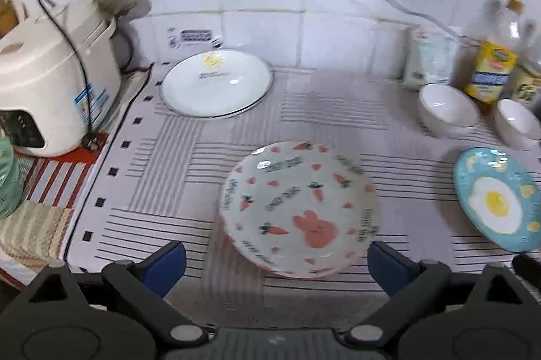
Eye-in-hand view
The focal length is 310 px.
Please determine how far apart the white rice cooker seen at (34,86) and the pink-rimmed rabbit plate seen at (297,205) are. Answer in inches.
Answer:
Somewhere around 16.7 inches.
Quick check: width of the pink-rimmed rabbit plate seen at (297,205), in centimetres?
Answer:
The pink-rimmed rabbit plate seen at (297,205): about 20.0 centimetres.
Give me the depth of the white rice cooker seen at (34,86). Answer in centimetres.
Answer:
That's 33.5 centimetres.
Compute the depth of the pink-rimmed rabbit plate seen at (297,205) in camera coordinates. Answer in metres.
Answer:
Around 0.409 metres.
